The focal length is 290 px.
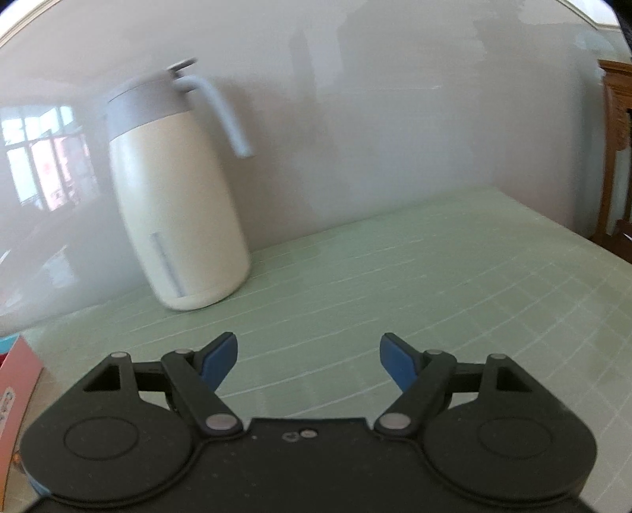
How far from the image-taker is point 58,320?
0.361 metres

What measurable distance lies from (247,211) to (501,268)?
1.105 ft

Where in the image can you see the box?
(16, 379)

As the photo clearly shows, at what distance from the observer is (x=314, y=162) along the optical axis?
15.80 inches

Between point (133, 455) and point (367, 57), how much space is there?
473 millimetres

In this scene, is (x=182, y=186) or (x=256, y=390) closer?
(x=256, y=390)

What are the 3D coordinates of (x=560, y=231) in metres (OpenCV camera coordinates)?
(0.359, -0.055, 0.307)

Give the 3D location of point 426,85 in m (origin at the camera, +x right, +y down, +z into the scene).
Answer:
(0.186, -0.293, 0.378)

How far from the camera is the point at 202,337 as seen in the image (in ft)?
0.905

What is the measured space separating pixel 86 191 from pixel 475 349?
511 mm

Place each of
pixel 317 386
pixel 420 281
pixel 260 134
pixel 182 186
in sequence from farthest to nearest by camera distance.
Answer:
pixel 260 134 → pixel 420 281 → pixel 182 186 → pixel 317 386

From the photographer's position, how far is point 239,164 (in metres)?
0.378

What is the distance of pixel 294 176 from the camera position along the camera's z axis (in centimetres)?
40.4

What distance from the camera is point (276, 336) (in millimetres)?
259

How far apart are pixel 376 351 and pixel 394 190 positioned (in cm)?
30.4

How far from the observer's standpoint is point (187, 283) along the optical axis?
0.972ft

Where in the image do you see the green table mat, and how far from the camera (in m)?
(435,276), 0.286 m

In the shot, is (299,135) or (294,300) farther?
(299,135)

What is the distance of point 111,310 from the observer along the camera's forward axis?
356 millimetres
